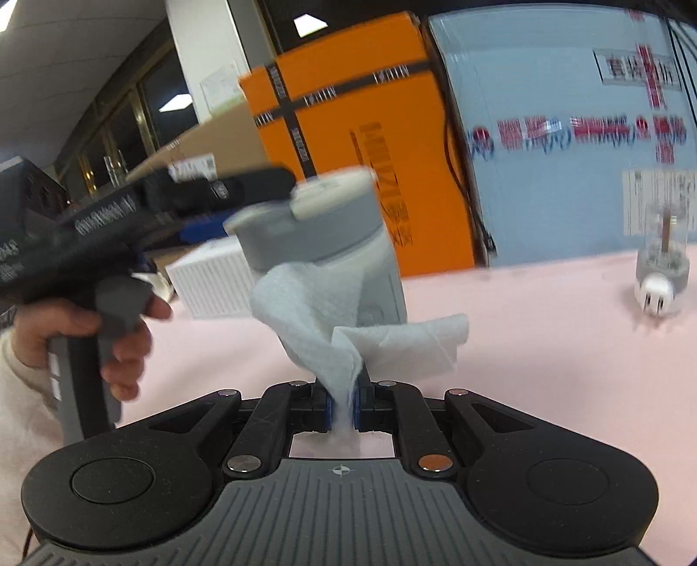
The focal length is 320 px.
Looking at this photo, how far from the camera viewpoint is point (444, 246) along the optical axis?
0.35m

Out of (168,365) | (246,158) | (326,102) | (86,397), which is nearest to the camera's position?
(86,397)

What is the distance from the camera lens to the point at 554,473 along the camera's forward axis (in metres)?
0.04

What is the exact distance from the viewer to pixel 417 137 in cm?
29.7

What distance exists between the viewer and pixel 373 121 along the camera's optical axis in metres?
0.30

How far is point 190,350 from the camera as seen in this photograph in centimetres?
39.1

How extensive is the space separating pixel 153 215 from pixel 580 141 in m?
0.36

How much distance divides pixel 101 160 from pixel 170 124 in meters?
1.38

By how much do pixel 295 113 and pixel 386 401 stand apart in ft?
1.06

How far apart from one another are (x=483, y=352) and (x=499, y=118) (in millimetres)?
224

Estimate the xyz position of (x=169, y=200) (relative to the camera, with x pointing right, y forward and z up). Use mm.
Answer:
(-60, 101, 32)

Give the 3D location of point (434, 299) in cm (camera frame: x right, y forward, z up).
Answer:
(9.8, 32.4, -0.9)

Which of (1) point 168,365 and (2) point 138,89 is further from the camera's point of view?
(2) point 138,89

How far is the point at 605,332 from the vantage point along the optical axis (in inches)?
7.54

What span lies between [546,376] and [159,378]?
0.40m

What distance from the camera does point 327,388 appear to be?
0.338ft

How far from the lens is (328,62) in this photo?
275 mm

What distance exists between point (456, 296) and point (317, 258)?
0.21 m

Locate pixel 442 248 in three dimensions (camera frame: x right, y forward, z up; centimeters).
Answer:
(11.7, 35.3, 4.8)

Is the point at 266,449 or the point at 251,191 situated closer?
the point at 266,449

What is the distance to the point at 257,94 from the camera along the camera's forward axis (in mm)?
313

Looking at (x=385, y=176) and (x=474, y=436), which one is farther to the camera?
(x=385, y=176)

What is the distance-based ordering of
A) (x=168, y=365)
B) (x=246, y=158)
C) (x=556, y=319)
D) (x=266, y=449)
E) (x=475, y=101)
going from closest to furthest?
(x=266, y=449) → (x=556, y=319) → (x=475, y=101) → (x=168, y=365) → (x=246, y=158)
